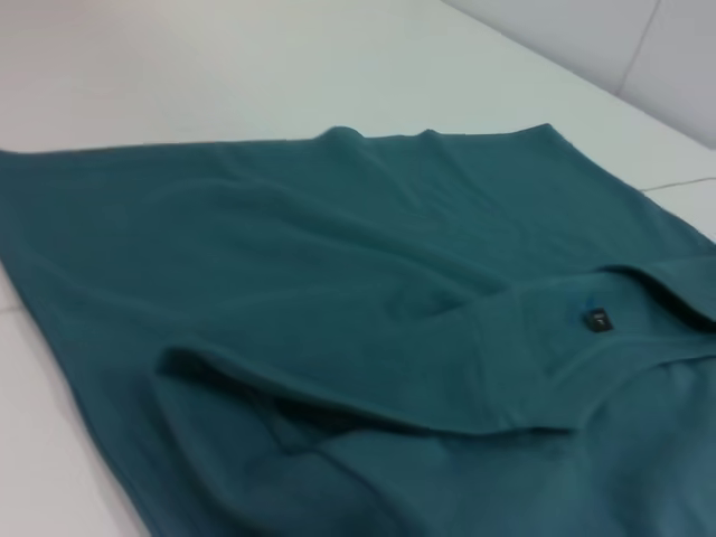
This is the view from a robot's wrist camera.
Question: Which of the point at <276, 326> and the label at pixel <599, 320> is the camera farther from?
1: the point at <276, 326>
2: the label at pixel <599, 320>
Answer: 2: the label at pixel <599, 320>

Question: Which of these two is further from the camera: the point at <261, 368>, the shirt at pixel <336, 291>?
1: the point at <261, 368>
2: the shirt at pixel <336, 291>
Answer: 2: the shirt at pixel <336, 291>

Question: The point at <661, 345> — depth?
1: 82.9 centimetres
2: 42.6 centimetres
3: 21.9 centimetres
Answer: 2: 42.6 centimetres

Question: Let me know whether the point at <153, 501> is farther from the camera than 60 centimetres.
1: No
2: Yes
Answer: 1: No

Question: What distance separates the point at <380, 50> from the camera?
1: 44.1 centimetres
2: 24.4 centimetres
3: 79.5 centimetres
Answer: 3: 79.5 centimetres

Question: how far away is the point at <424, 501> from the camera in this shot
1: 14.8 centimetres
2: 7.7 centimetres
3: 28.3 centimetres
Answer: 3: 28.3 centimetres

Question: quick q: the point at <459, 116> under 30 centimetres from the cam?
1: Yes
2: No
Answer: 2: No

